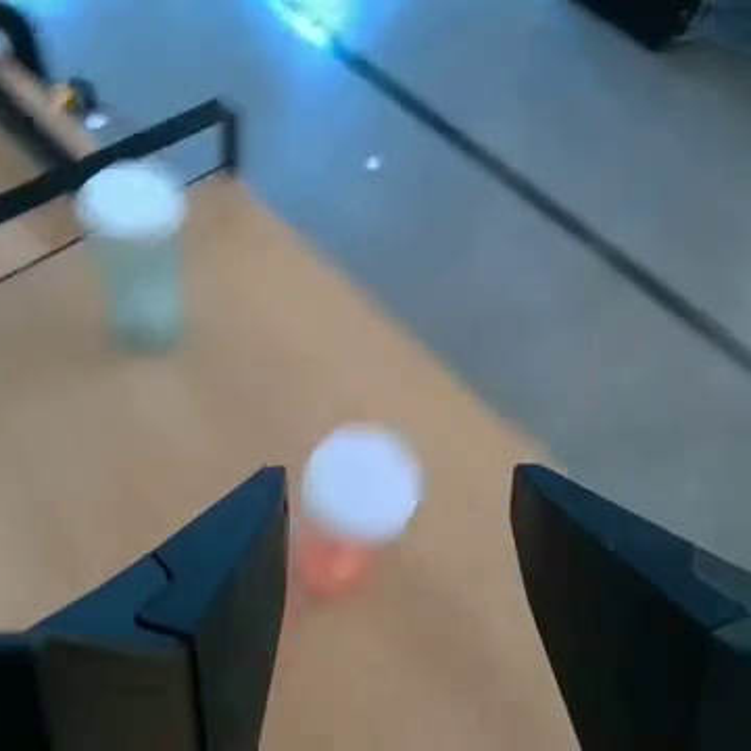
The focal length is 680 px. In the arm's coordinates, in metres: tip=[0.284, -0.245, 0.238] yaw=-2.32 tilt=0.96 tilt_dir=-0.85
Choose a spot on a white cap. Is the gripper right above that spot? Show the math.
White cap: pixel (364, 472)
Going straight down, the gripper lands at: (330, 640)
Gap right in the picture ≈ -0.001 m
Gap up in the picture ≈ 0.021 m
Picture right, in the arm's axes = (cos(yaw), sin(yaw)) = (cos(-2.32), sin(-2.32)) = (-0.681, -0.732)
Picture up, in the arm's axes = (-sin(yaw), cos(yaw)) = (0.732, -0.681)
Move = gap right × picture right + gap up × picture up = -0.001 × (-0.681, -0.732) + 0.021 × (0.732, -0.681) = (0.016, -0.014) m
New position = tip + move = (0.284, -0.245) + (0.016, -0.014) = (0.300, -0.259) m
Length of the move = √(0.016² + (-0.014)²) = 0.021 m
Lined up (within 0.02 m)? 0.021 ≥ 0.02, so no
